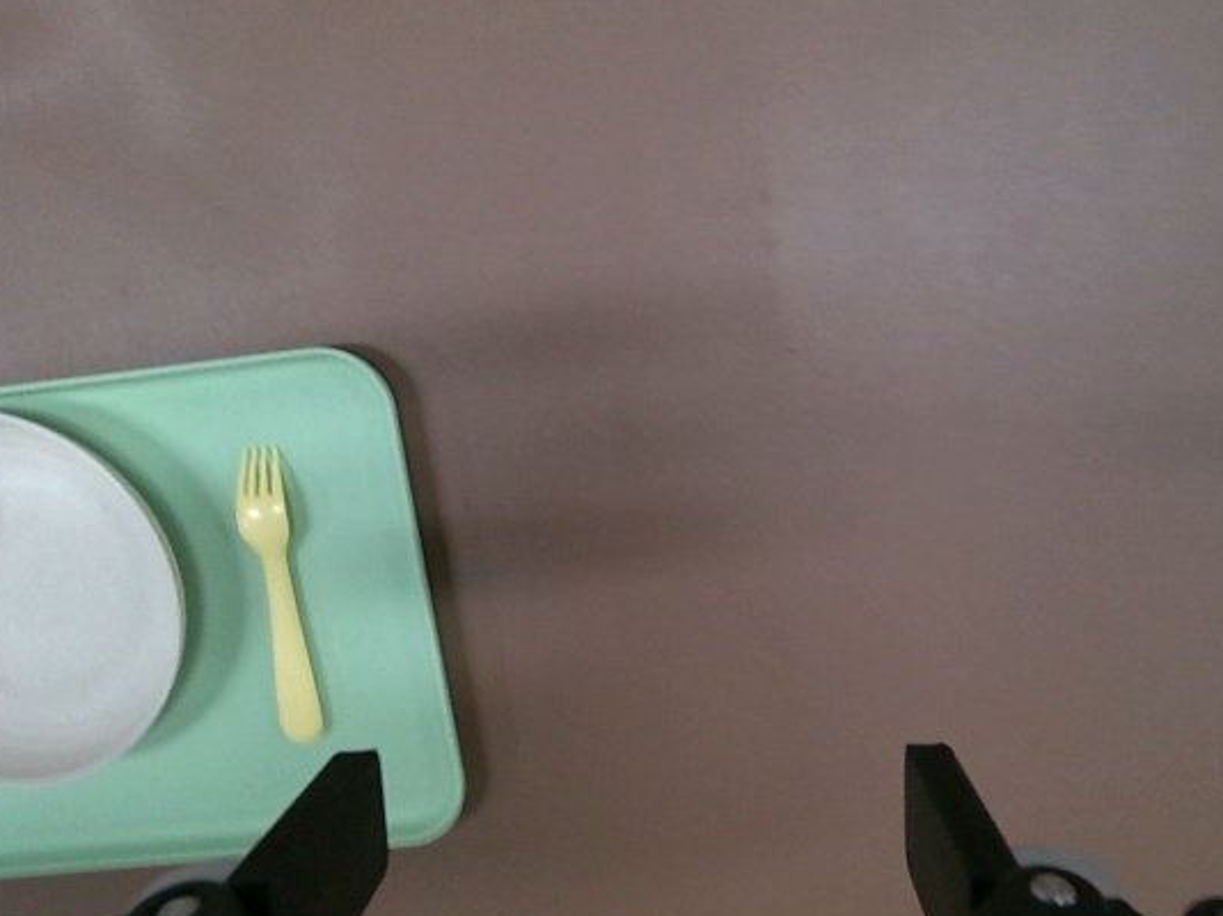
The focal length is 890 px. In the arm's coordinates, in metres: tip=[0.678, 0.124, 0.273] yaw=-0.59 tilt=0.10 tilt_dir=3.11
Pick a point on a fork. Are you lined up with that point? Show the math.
Fork: at (264, 518)
Going straight down, the gripper lands at: (723, 464)
Error right in the image ~ -0.228 m
Error up in the image ~ -0.025 m
Image right, in the arm's axes = (cos(yaw), sin(yaw)) = (cos(-0.59), sin(-0.59)) = (0.831, -0.556)
Image up, in the arm's axes = (-sin(yaw), cos(yaw)) = (0.556, 0.831)
Move = error right * image right + error up * image up = -0.228 * (0.831, -0.556) + (-0.025) * (0.556, 0.831) = (-0.203, 0.106) m
New position = tip + move = (0.678, 0.124) + (-0.203, 0.106) = (0.475, 0.230) m
Length of the move = sqrt((-0.203)**2 + 0.106**2) = 0.229 m
Lined up (within 0.02 m)? 0.229 >= 0.02, so no
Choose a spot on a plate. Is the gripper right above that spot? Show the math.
Plate: at (74, 598)
Going straight down, the gripper lands at: (723, 464)
Error right in the image ~ -0.338 m
Error up in the image ~ -0.070 m
Image right, in the arm's axes = (cos(yaw), sin(yaw)) = (cos(-0.59), sin(-0.59)) = (0.831, -0.556)
Image up, in the arm's axes = (-sin(yaw), cos(yaw)) = (0.556, 0.831)
Move = error right * image right + error up * image up = -0.338 * (0.831, -0.556) + (-0.070) * (0.556, 0.831) = (-0.320, 0.130) m
New position = tip + move = (0.678, 0.124) + (-0.320, 0.130) = (0.358, 0.254) m
Length of the move = sqrt((-0.320)**2 + 0.130**2) = 0.345 m
Lined up (within 0.02 m)? 0.345 >= 0.02, so no
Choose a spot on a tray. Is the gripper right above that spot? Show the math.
Tray: at (218, 770)
Going straight down, the gripper lands at: (723, 464)
Error right in the image ~ -0.272 m
Error up in the image ~ -0.167 m
Image right, in the arm's axes = (cos(yaw), sin(yaw)) = (cos(-0.59), sin(-0.59)) = (0.831, -0.556)
Image up, in the arm's axes = (-sin(yaw), cos(yaw)) = (0.556, 0.831)
Move = error right * image right + error up * image up = -0.272 * (0.831, -0.556) + (-0.167) * (0.556, 0.831) = (-0.319, 0.012) m
New position = tip + move = (0.678, 0.124) + (-0.319, 0.012) = (0.359, 0.136) m
Length of the move = sqrt((-0.319)**2 + 0.012**2) = 0.319 m
Lined up (within 0.02 m)? 0.319 >= 0.02, so no
